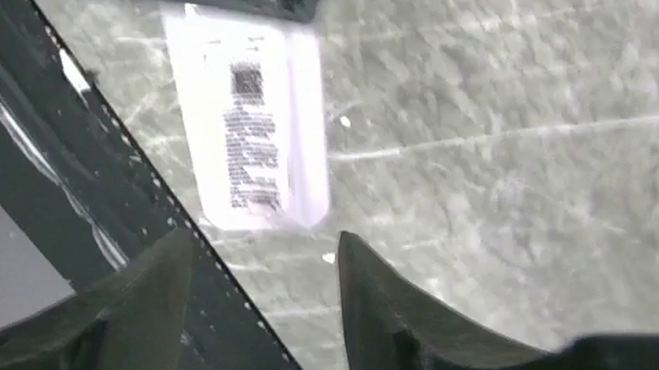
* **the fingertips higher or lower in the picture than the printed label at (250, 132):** lower
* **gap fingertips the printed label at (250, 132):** 4.2 cm
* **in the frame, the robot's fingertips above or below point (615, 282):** above
